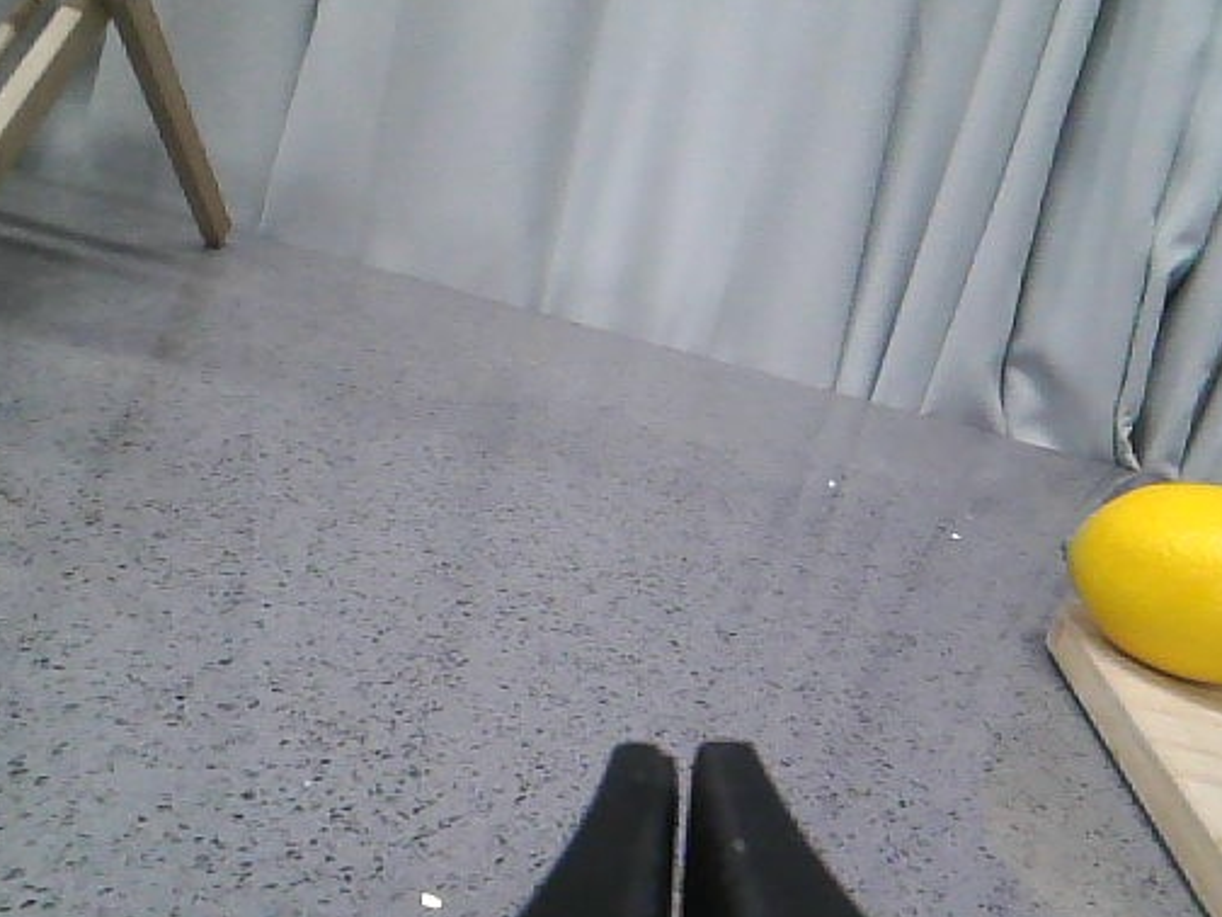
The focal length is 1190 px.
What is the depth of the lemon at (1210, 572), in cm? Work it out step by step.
Real size ≈ 6.6 cm
Endpoints: (1203, 681), (1217, 485)
Size in the image = sqrt((1217 - 1203)^2 + (681 - 485)^2) = 196 px
Depth = focal length * real size / size in the image = 1190 * 6.6 / 196 = 40.1 cm
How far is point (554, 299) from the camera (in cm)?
79.8
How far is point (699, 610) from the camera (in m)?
0.415
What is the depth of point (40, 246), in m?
0.621
